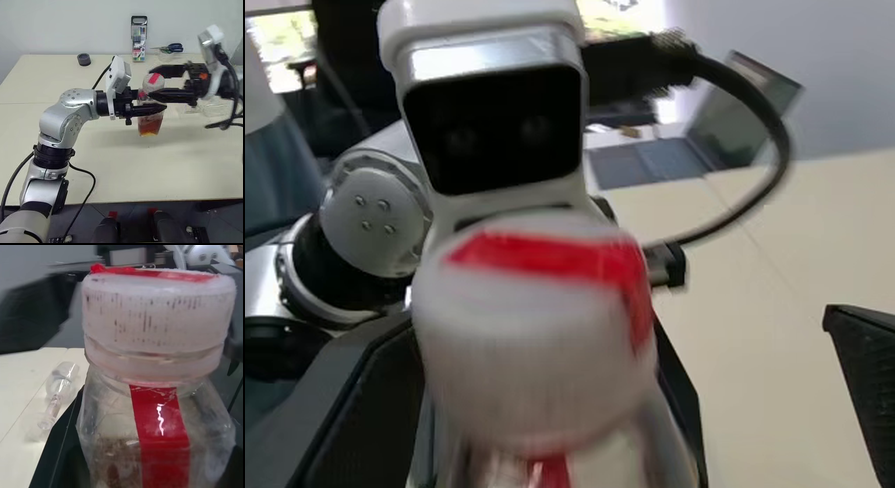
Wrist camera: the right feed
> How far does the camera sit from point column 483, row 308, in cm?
8.2 centimetres
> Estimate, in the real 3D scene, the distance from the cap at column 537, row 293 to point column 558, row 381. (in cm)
1.3 centimetres
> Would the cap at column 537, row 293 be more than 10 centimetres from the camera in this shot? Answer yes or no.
no
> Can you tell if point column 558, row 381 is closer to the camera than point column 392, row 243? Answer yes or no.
yes
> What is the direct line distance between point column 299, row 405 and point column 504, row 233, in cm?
4.1 centimetres
